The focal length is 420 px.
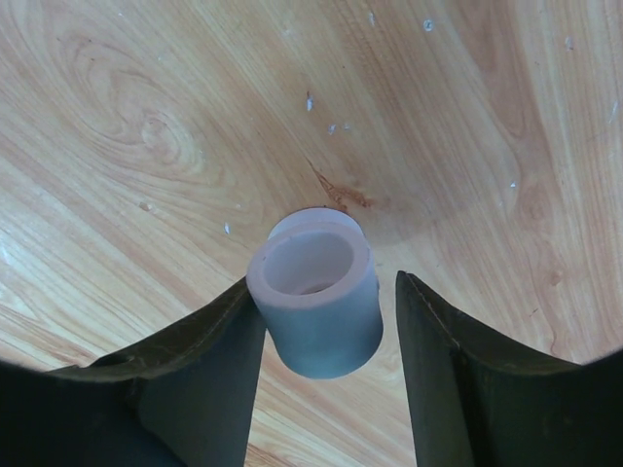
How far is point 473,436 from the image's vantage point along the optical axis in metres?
0.064

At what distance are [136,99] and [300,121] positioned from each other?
4.7cm

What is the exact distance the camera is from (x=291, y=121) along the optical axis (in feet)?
0.422

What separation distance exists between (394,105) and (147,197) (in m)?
0.086

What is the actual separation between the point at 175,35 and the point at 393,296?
0.424ft

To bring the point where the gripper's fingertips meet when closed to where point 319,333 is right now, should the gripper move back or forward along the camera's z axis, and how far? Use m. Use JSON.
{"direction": "back", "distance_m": 0.038}

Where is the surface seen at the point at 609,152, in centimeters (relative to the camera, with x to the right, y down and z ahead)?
(10.9, -3.0, 14.6)

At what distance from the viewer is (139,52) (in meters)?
0.113

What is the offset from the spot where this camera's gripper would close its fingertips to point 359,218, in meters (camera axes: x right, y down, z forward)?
(0.017, -0.023, 0.005)

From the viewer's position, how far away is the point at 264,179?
0.461 feet

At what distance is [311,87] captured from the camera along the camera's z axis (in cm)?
12.3

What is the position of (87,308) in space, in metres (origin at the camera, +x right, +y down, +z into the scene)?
(-0.089, 0.030, 0.170)

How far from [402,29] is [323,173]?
50mm

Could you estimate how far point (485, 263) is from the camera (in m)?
0.175

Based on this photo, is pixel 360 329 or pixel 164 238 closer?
pixel 360 329

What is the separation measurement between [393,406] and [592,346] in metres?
0.116

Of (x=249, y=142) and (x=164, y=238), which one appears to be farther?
(x=164, y=238)

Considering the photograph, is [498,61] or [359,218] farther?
[359,218]

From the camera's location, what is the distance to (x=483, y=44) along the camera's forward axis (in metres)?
0.119

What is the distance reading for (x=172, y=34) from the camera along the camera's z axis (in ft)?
0.365

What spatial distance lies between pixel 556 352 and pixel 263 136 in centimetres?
20.1

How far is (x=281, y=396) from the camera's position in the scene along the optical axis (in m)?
0.223

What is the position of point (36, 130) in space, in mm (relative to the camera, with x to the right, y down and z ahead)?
(-80, -30, 124)

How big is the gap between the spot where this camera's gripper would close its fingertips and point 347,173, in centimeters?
4.0

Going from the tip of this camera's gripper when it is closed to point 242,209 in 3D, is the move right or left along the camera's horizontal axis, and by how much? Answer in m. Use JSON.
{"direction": "left", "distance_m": 0.025}
